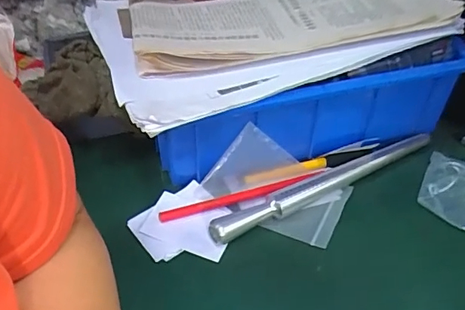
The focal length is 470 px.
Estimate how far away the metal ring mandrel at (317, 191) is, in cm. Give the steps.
Edges: (209, 236), (429, 139)
Physical span: about 21.8 cm
Apparent span = sqrt((429 - 209)^2 + (236 - 139)^2) = 240 px
Depth = focal length * physical span / apparent span = 470 * 21.8 / 240 = 42.7 cm
